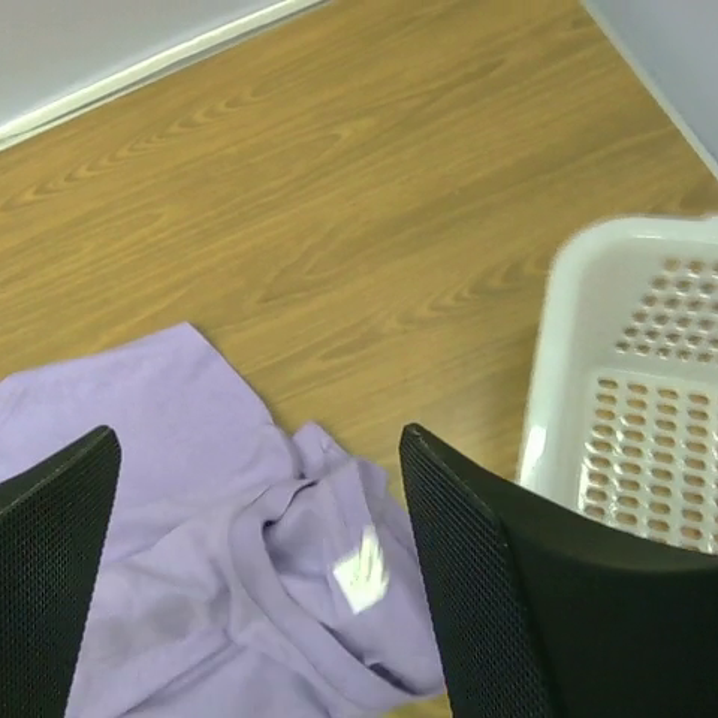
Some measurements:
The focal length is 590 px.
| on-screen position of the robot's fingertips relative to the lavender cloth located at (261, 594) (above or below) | Above. |
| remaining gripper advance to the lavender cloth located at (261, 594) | 0.038 meters. |
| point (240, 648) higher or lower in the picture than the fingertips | Lower. |
